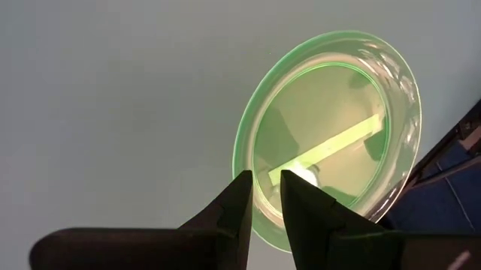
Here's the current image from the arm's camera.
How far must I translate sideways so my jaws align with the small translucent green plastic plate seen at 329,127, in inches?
2.0 to the right

